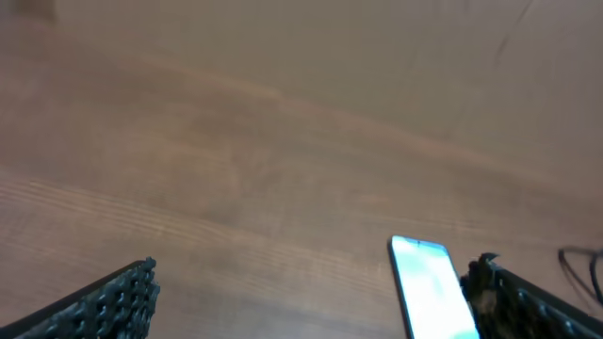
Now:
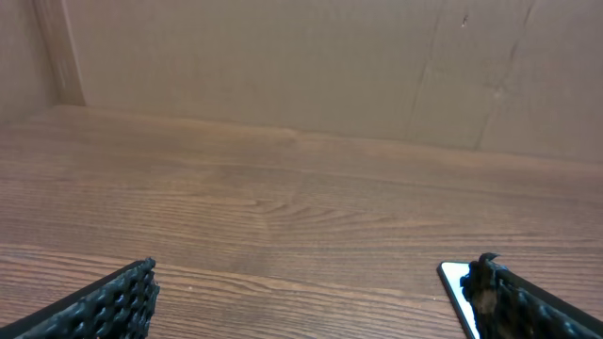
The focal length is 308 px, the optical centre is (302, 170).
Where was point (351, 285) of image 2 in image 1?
[310, 246]
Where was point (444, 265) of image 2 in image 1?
[394, 237]
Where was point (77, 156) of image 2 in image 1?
[48, 81]
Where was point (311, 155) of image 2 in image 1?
[290, 120]
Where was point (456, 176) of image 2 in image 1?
[421, 162]
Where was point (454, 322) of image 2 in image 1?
[392, 290]
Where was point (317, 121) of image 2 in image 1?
[302, 86]
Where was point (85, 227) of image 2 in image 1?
[56, 156]
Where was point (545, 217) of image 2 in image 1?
[487, 211]
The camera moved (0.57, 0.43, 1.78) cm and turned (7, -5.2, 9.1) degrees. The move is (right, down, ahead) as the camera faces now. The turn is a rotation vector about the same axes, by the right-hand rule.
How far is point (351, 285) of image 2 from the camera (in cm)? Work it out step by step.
In image 1: (310, 246)
Lens distortion: small
With the camera's turn undone = (310, 246) rotated by (-7, 5.2, -9.1) degrees = (355, 283)
Shift in x = 355 - 351 = 4 px, too small to triangulate
Depth ≈ 30.0 cm
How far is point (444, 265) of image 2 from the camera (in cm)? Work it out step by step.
In image 1: (394, 237)
Lens distortion: small
With the camera's turn undone = (394, 237) rotated by (-7, 5.2, -9.1) degrees = (442, 262)
Shift in y = 262 - 265 = -3 px, too small to triangulate
Depth ≈ 32.4 cm
